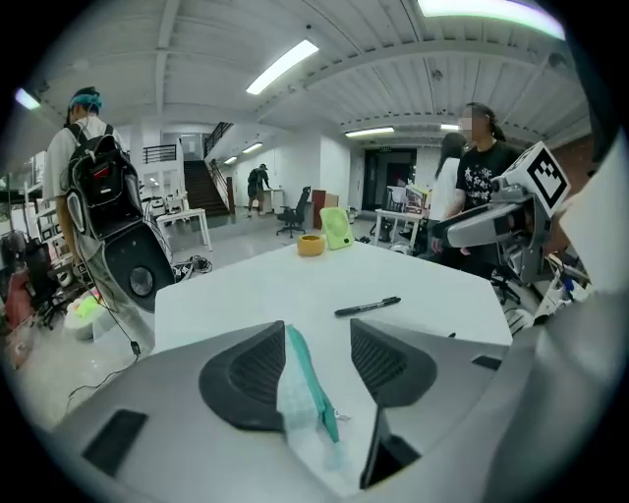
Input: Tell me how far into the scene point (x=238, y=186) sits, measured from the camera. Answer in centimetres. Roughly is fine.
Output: roughly 508 cm
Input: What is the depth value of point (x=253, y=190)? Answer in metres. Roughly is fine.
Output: roughly 3.59 m
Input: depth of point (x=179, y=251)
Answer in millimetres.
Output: roughly 2230 mm
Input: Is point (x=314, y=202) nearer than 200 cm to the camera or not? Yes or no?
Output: no
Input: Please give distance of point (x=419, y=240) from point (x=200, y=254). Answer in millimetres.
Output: roughly 3461 mm
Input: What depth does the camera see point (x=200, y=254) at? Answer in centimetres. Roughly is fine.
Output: roughly 217 cm
